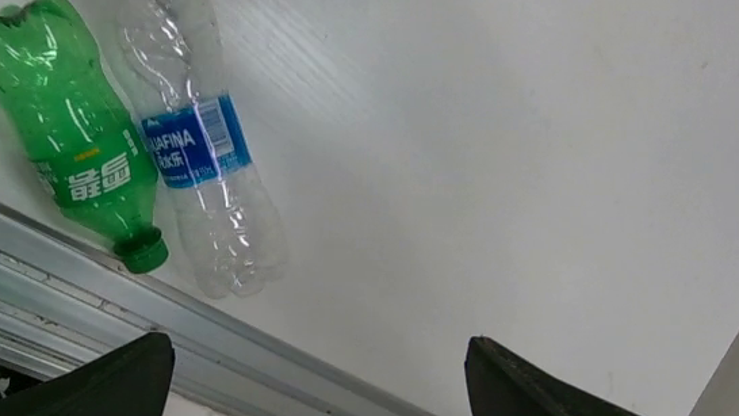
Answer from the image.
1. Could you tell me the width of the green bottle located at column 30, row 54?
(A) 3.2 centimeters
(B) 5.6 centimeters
B
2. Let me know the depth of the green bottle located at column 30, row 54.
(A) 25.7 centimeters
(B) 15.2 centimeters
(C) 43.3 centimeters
A
